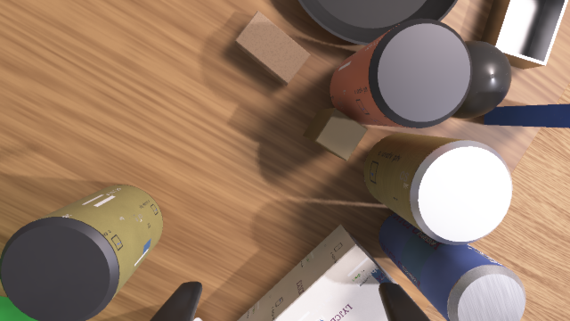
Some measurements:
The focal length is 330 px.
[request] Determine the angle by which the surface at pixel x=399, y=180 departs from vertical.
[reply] approximately 0 deg
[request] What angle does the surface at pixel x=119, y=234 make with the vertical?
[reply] approximately 0 deg
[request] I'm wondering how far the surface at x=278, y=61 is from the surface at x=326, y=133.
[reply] approximately 8.5 centimetres
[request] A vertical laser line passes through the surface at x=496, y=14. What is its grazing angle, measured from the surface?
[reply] approximately 0 deg
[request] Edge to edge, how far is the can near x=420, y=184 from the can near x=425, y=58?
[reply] approximately 1.8 centimetres
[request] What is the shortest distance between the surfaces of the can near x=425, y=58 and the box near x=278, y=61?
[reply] approximately 2.8 centimetres
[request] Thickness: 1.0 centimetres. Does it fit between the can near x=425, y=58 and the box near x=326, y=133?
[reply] no
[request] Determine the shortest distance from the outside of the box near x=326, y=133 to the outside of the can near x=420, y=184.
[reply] approximately 3.4 centimetres
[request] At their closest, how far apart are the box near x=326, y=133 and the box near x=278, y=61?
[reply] approximately 3.8 centimetres
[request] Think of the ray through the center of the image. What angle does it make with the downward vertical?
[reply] approximately 9 deg
